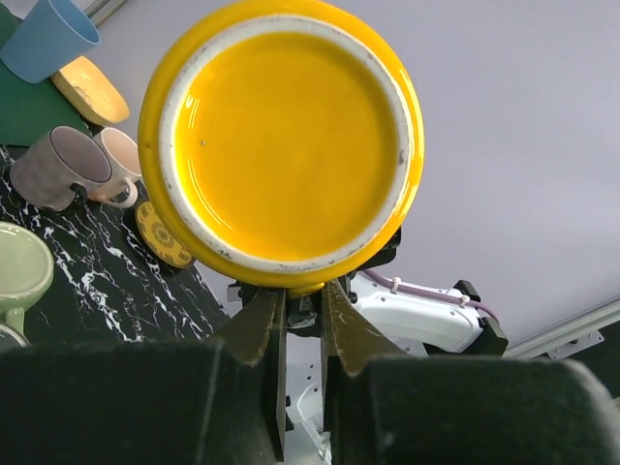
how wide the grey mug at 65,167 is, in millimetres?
114

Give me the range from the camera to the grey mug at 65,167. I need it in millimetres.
456

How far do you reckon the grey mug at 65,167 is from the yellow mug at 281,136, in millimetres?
458

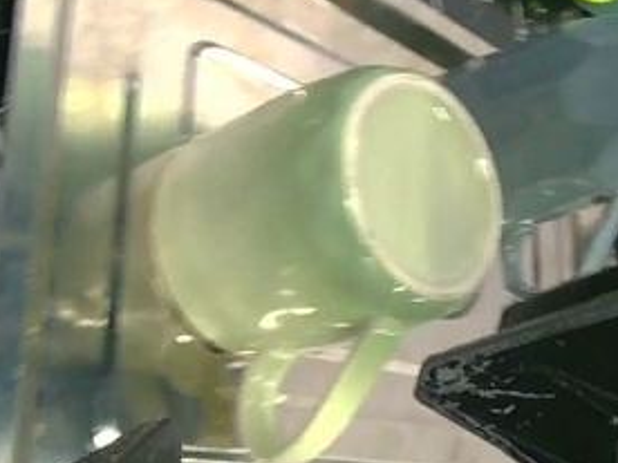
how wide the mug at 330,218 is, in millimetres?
132

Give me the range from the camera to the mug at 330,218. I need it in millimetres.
245

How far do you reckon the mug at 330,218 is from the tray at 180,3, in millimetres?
132

